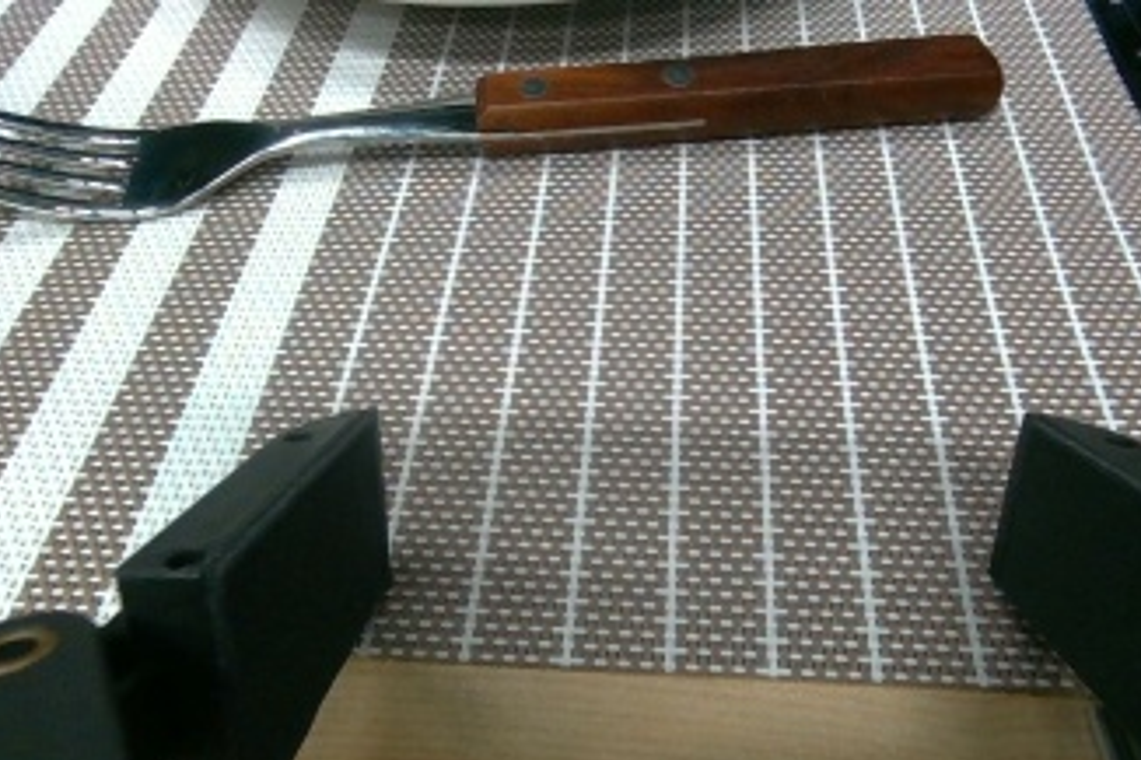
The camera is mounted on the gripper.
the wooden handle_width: 0.015 meters.
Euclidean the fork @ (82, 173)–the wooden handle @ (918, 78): 0.156 meters.
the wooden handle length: 0.097 meters.
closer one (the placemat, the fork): The placemat.
